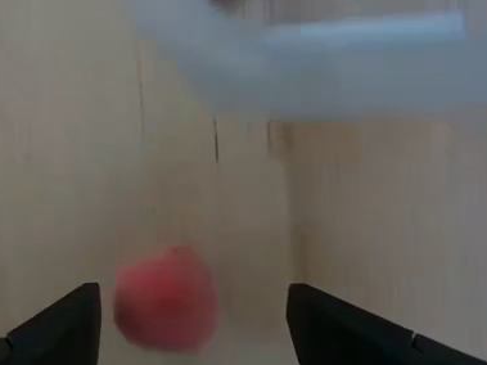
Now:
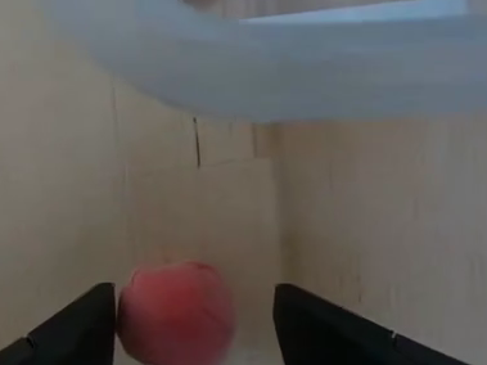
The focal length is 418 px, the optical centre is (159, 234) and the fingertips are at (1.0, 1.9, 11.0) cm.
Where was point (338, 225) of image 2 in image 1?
[343, 223]
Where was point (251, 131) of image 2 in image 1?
[265, 132]
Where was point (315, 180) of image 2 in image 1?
[323, 179]
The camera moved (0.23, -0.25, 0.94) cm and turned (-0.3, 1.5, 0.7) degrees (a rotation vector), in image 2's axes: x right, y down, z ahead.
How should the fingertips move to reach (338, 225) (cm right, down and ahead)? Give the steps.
Match in image 1: (343, 223)
Lens distortion: small
Corrected for the turn = (343, 223) rotated by (0.3, -1.5, -0.7) degrees = (330, 219)
Parallax in x = 330 - 338 = -8 px, too small to triangulate
Estimated depth ≈ 11.8 cm
Right of the camera = (x - centre x) * depth / focal length = (338 - 159) * 11.8 / 418 = 5.1 cm
Down from the camera = (y - centre y) * depth / focal length = (225 - 234) * 11.8 / 418 = -0.3 cm
Offset = (right, down, depth) - fingertips = (5.1, -0.3, 11.8) - (1.0, 1.9, 11.0) = (4.1, -2.2, 0.8) cm
Would the fingertips close on that exact spot? no
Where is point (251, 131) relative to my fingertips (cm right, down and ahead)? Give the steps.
Match in image 1: (265, 132)
Lens distortion: small
Corrected for the turn = (265, 132) rotated by (0.3, -1.5, -0.7) degrees = (252, 129)
Parallax in y = 129 - 131 = -2 px, too small to triangulate
Estimated depth ≈ 11.6 cm
Right of the camera = (x - centre x) * depth / focal length = (251 - 159) * 11.6 / 418 = 2.6 cm
Down from the camera = (y - centre y) * depth / focal length = (131 - 234) * 11.6 / 418 = -2.9 cm
Offset = (right, down, depth) - fingertips = (2.6, -2.9, 11.6) - (1.0, 1.9, 11.0) = (1.6, -4.8, 0.6) cm
Would the fingertips close on that exact spot? no
